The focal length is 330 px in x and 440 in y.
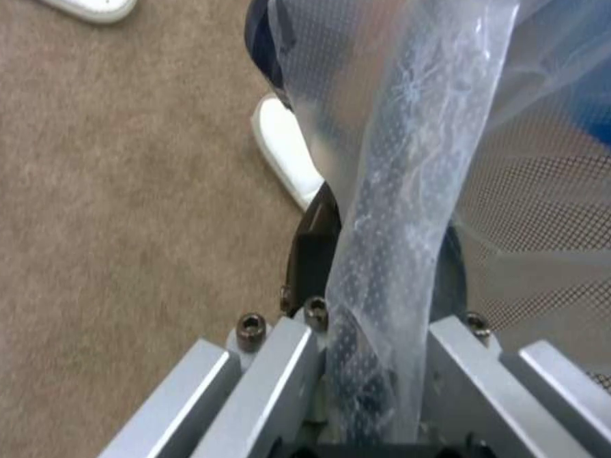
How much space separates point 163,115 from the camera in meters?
0.436

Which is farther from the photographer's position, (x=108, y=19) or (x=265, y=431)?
(x=108, y=19)

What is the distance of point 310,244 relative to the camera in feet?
0.422

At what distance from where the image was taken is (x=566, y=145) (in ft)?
0.607

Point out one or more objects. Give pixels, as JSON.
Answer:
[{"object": "clear plastic bag", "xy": [396, 241]}]

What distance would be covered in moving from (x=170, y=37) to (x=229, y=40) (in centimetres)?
8.6

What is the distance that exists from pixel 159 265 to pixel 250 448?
362 mm

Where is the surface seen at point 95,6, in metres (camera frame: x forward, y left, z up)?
(0.435, 0.277, 0.221)

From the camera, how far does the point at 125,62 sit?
439 millimetres

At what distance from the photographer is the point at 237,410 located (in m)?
0.067

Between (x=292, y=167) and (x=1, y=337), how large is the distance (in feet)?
1.127

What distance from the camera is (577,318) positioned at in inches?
7.74

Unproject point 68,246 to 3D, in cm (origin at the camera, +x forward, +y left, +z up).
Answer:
(35.6, 25.6, -1.4)

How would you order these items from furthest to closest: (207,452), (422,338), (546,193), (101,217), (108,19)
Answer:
(108,19) > (101,217) > (546,193) > (422,338) > (207,452)

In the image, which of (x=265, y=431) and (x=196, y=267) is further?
(x=196, y=267)

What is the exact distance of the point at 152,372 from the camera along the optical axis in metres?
0.357

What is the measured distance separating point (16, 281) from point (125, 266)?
0.323ft

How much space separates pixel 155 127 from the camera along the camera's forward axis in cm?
42.6
